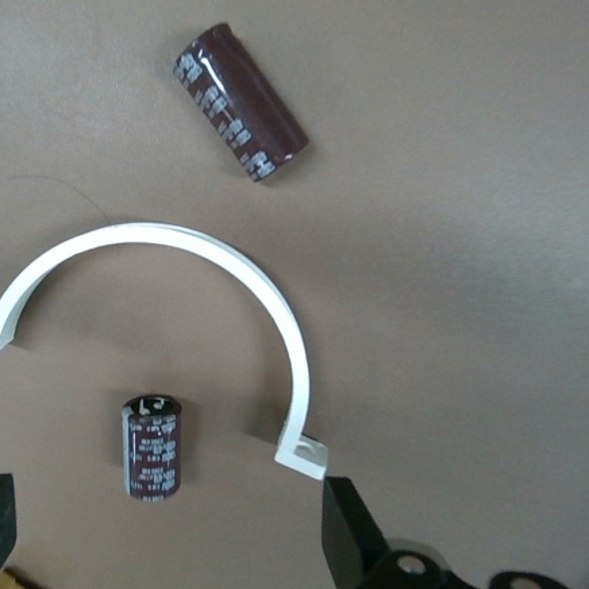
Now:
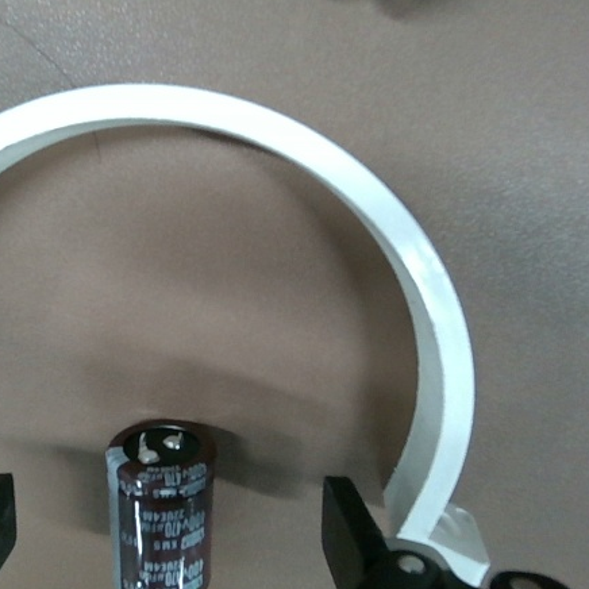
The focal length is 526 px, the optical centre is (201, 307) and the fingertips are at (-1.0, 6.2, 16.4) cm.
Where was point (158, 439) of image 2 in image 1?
[150, 403]
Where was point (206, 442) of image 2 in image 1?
[176, 404]
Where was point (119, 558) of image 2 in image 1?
[128, 467]
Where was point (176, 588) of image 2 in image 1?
[159, 484]
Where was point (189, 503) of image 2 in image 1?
[166, 436]
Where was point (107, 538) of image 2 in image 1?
[122, 462]
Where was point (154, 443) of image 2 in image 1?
[148, 405]
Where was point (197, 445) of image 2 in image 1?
[171, 406]
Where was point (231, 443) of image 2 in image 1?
[192, 408]
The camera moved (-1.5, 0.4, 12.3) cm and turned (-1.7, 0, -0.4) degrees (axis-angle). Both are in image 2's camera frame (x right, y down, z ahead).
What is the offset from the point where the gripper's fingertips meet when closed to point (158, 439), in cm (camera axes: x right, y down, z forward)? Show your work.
Match in image 1: (150, 403)
Lens distortion: small
Without the rotation = (150, 403) rotated by (1.7, 0, 0.4) degrees = (150, 387)
Parallax in y = 387 - 439 = -52 px
Pixels from centre = 387 - 307 = 80 px
Depth = (focal length * move down - pixels from centre * move ahead) / parallax = (526 * 0.4 - 80 * 12.3) / (-52) = (210.4 - 984) / (-52) = -773.6 / (-52) = 14.9 cm
Right of the camera = (x - centre x) * depth / focal length = (158 - 201) * 14.9 / 526 = -1.2 cm
Down from the camera = (y - centre y) * depth / focal length = (439 - 307) * 14.9 / 526 = 3.7 cm
Offset = (right, down, depth) - fingertips = (-1.2, 3.7, 14.9) - (-1.0, 6.2, 16.4) = (-0.2, -2.5, -1.5) cm
Between the fingers? no
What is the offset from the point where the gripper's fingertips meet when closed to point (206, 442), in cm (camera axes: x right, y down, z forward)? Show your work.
Match in image 1: (176, 404)
Lens distortion: small
Without the rotation = (176, 404) rotated by (1.7, 0, 0.4) degrees = (176, 388)
Parallax in y = 388 - 442 = -54 px
Pixels from centre = 388 - 307 = 81 px
Depth = (focal length * move down - pixels from centre * move ahead) / parallax = (526 * 0.4 - 81 * 12.3) / (-54) = (210.4 - 996.3) / (-54) = -785.9 / (-54) = 14.6 cm
Right of the camera = (x - centre x) * depth / focal length = (206 - 201) * 14.6 / 526 = 0.1 cm
Down from the camera = (y - centre y) * depth / focal length = (442 - 307) * 14.6 / 526 = 3.7 cm
Offset = (right, down, depth) - fingertips = (0.1, 3.7, 14.6) - (-1.0, 6.2, 16.4) = (1.1, -2.5, -1.8) cm
Between the fingers? no
